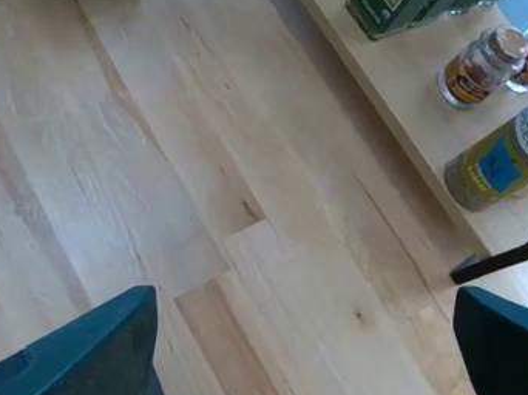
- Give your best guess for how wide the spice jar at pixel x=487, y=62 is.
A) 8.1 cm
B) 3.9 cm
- B) 3.9 cm
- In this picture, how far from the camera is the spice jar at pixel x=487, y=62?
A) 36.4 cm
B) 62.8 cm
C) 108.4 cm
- A) 36.4 cm
